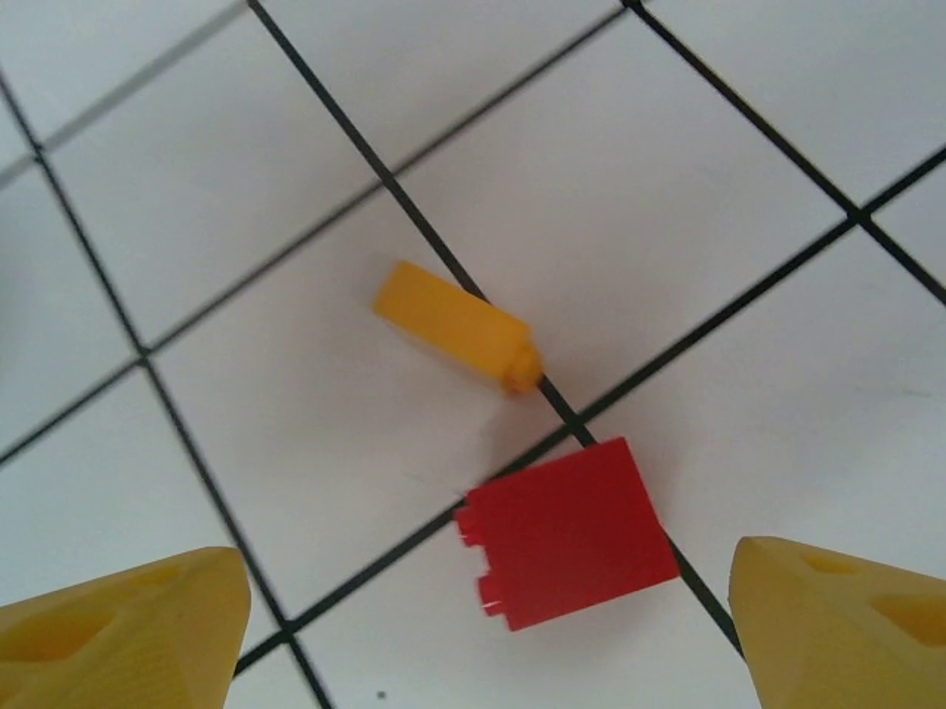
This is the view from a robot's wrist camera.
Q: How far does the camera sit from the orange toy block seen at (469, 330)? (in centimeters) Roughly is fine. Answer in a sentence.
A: Seen from the camera, the orange toy block seen at (469, 330) lies at a depth of 14 centimeters.
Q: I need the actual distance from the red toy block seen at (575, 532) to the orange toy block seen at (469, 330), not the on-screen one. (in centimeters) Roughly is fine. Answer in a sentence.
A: The red toy block seen at (575, 532) and the orange toy block seen at (469, 330) sit about 5 centimeters from each other.
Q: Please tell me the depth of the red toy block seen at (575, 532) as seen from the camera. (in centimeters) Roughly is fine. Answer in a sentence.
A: The z-distance from the camera to the red toy block seen at (575, 532) is 13 centimeters.
